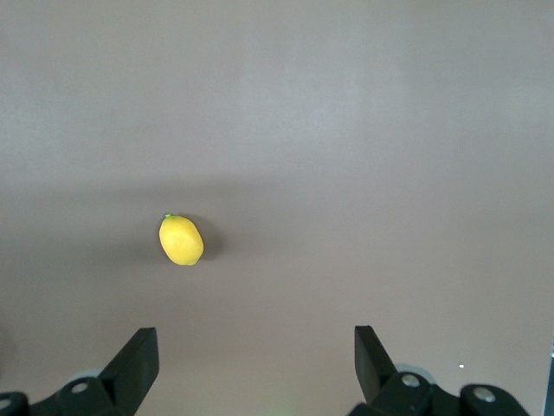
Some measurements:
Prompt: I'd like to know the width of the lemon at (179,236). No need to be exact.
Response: roughly 6 cm

